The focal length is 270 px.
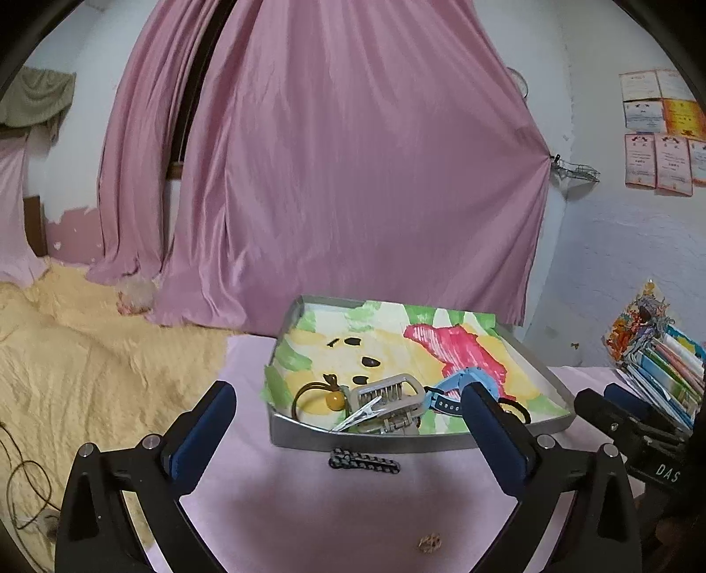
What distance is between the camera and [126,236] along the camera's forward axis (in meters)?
1.07

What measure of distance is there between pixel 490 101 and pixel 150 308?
5.426 feet

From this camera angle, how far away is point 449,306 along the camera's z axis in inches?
42.65

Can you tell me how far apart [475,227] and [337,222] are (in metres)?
0.57

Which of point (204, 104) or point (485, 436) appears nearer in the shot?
point (485, 436)

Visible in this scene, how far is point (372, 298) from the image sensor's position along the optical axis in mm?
1054

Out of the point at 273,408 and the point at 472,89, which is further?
the point at 472,89

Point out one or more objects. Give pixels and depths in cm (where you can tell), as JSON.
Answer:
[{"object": "metal tray", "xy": [397, 440], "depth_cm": 18.2}, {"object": "silver clip", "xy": [360, 412], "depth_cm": 19.0}, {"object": "pink-covered desk", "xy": [308, 506], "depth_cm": 14.4}, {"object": "small beige trinket", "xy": [430, 543]}, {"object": "amber bead", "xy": [333, 399], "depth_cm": 23.3}]

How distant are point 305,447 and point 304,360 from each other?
4.70 inches

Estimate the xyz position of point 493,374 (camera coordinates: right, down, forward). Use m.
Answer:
(0.203, 0.095, 0.333)

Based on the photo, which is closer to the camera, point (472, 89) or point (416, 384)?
point (416, 384)

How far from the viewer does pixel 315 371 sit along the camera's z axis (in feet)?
0.93

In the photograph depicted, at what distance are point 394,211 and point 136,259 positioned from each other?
51.64 inches

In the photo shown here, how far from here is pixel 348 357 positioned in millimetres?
321

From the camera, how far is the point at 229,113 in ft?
2.46

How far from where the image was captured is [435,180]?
946mm

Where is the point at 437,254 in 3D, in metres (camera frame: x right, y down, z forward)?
(0.358, -0.209, 1.040)

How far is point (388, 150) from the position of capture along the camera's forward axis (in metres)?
0.90
